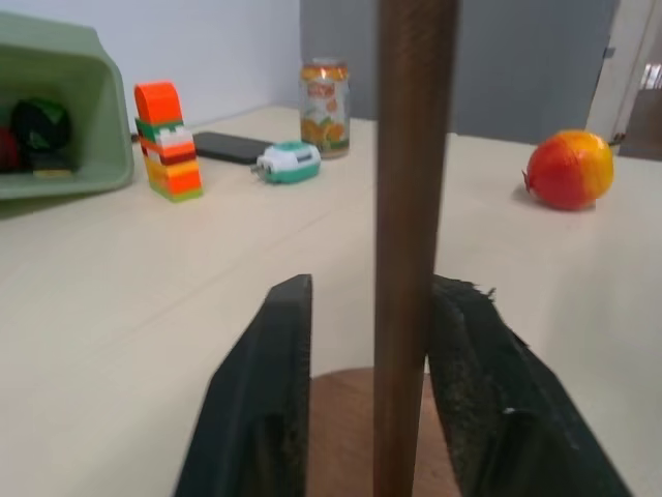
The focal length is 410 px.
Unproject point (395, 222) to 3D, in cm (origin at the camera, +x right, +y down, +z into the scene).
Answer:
(1.2, -0.5, 7.4)

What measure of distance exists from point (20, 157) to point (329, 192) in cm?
33.9

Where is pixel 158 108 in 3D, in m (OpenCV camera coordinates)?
(-0.164, -0.136, 0.386)

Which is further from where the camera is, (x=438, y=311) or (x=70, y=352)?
(x=70, y=352)

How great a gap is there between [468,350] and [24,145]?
53.4 cm

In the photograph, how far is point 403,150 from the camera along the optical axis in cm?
7.0

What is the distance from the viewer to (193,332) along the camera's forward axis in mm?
250

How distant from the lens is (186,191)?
0.421 metres

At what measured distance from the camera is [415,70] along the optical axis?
64 millimetres

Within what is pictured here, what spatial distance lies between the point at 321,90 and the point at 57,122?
305mm

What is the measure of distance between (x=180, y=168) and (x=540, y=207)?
0.362m

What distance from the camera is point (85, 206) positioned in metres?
0.415

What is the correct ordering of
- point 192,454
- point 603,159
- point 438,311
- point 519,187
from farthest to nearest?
point 519,187
point 603,159
point 438,311
point 192,454

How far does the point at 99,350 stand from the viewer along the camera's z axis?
0.778 feet

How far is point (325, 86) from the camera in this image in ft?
1.622

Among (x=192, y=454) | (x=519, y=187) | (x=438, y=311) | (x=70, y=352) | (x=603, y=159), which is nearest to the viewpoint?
(x=192, y=454)

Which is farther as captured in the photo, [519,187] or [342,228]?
[519,187]

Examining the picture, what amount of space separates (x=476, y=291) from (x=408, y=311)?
1.6 centimetres

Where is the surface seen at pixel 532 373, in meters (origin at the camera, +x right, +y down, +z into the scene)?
(0.032, 0.020, 0.065)

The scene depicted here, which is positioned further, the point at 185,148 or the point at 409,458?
the point at 185,148

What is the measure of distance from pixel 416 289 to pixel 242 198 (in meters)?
0.376

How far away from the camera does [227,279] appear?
0.301m

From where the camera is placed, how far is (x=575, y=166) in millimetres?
365
